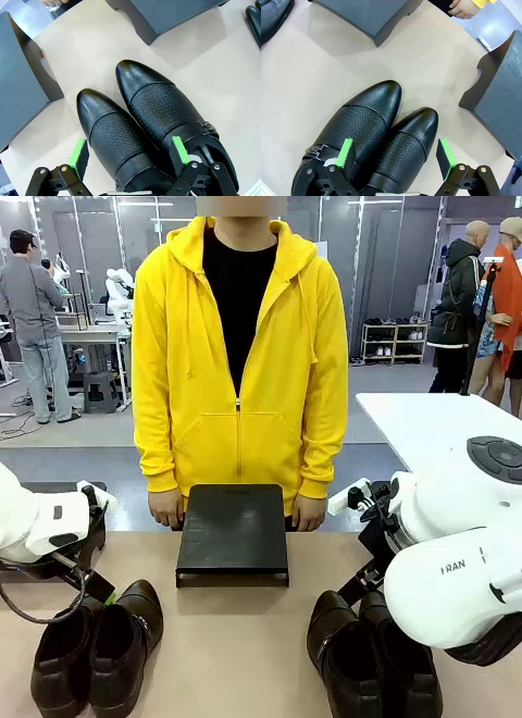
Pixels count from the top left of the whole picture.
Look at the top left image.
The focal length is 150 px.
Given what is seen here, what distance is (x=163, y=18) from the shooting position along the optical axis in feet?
0.66

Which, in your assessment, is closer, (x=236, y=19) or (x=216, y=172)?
(x=216, y=172)

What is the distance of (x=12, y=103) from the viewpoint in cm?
20.0

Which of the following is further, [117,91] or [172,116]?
[117,91]

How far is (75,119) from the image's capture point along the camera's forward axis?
10.22 inches

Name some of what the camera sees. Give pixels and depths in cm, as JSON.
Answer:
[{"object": "dark grey block", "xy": [20, 81], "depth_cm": 19.9}, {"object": "stand", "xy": [171, 16], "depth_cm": 20.1}]

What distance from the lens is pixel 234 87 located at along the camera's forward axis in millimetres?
238

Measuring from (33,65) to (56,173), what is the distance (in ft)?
0.67

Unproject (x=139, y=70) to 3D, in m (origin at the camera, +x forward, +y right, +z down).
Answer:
(0.224, 0.015, -0.046)

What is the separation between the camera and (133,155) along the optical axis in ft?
0.55

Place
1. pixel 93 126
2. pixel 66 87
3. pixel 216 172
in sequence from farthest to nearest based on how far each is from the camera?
pixel 66 87 → pixel 93 126 → pixel 216 172

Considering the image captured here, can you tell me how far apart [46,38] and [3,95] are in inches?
6.71

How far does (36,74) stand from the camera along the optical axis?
0.688 ft

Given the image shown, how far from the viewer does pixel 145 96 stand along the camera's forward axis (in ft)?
0.67

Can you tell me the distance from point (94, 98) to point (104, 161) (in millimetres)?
97

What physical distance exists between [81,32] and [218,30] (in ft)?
0.98

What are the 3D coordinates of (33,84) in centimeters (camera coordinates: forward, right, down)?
(20.2, -15.5, -2.4)

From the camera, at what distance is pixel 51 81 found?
0.862 feet
